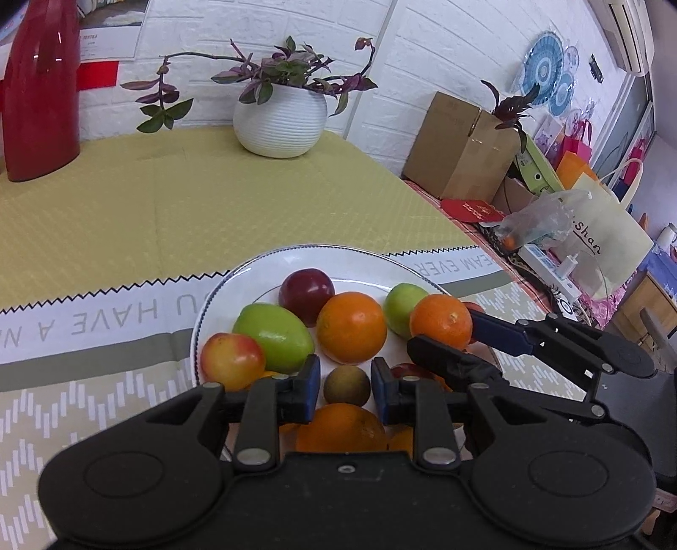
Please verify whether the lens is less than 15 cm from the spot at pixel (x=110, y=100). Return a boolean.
false
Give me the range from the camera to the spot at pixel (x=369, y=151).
70.2 cm
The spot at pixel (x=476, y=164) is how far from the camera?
68.8 cm
